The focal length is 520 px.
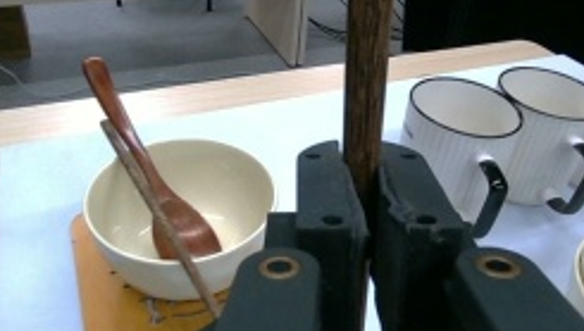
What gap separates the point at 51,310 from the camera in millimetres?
343

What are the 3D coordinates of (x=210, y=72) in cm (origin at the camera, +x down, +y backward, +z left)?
(-35.8, -199.2, 30.9)

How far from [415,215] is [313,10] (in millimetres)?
2551

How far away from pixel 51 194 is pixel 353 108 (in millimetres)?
396

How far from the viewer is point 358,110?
3.64 inches

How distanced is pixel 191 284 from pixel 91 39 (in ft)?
6.78

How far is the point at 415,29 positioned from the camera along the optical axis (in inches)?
71.64

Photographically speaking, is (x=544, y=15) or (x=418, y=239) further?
(x=544, y=15)

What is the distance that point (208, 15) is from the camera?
2414 millimetres

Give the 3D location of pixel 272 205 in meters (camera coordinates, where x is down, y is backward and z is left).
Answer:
(0.026, -0.342, 0.012)

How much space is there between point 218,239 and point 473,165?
192 mm

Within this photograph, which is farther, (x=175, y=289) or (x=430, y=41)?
(x=430, y=41)

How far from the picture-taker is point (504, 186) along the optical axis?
34.4cm

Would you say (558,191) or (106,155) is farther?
(106,155)

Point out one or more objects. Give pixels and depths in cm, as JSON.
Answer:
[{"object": "dark wooden chopstick", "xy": [373, 29], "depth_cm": 8.6}, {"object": "brown spoon", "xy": [148, 172], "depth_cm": 35.8}]

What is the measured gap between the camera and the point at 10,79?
1.84 m

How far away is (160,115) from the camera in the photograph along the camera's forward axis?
56.3 cm

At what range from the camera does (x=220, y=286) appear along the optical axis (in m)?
0.33
